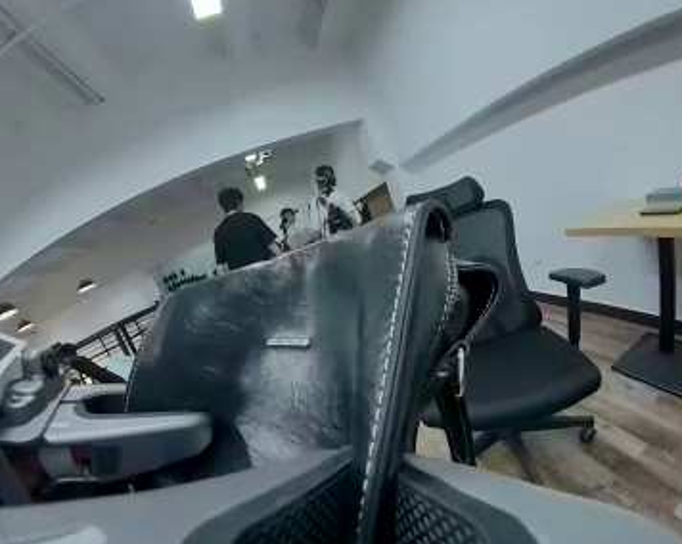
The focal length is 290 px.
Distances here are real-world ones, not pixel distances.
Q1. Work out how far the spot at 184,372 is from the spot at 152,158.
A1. 10.4 ft

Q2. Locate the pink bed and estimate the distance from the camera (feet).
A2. pink bed not found

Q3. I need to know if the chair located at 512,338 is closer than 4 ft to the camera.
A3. yes

